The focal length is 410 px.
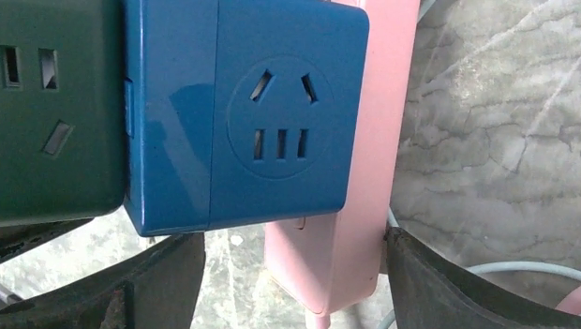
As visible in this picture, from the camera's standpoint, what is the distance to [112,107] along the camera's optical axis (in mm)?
92

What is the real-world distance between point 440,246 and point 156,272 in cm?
10.3

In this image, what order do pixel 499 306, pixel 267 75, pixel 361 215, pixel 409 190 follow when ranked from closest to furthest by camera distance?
pixel 499 306 → pixel 267 75 → pixel 361 215 → pixel 409 190

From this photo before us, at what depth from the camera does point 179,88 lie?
0.09 metres

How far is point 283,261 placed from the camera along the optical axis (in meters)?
0.15

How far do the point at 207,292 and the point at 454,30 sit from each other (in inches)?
7.46

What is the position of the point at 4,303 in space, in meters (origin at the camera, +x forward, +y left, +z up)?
(0.446, 0.310, -0.151)

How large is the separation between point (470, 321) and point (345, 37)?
0.07 metres

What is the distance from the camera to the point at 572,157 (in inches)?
4.78

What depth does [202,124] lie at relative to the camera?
0.09 metres

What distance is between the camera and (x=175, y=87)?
0.09 metres

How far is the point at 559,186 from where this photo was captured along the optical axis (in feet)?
0.41

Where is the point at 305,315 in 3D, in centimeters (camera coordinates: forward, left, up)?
(19.6, -0.7, -7.4)

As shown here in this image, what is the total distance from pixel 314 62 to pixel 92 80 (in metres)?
0.05

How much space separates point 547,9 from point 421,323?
10.1 centimetres

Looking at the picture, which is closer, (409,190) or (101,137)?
(101,137)

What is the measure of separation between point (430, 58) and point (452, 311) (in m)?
0.10

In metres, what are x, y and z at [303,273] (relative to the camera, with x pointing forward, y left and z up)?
(0.145, -0.005, -0.039)

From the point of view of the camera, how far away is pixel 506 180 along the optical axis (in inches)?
5.26

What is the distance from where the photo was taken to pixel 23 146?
0.282 ft

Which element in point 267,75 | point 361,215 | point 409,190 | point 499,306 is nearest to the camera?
point 499,306

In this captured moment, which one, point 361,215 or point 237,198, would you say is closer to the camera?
point 237,198

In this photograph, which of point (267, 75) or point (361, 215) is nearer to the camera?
point (267, 75)
